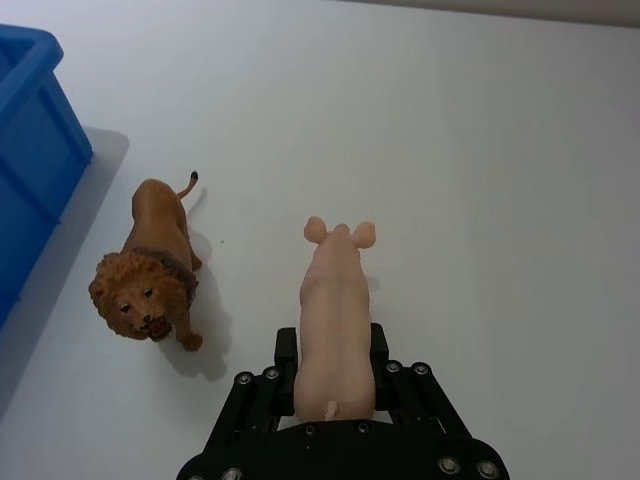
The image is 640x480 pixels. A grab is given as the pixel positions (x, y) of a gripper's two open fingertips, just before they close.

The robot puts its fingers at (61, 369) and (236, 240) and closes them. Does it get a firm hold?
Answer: Yes

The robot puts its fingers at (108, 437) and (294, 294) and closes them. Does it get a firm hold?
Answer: No

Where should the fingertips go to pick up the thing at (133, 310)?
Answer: [[71, 273], [244, 282]]

